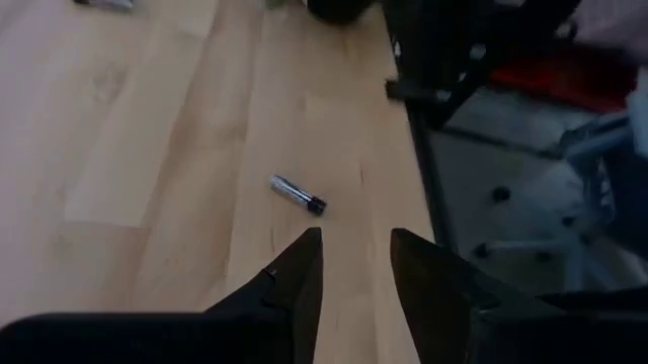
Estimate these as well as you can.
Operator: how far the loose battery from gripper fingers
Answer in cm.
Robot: 12.4 centimetres
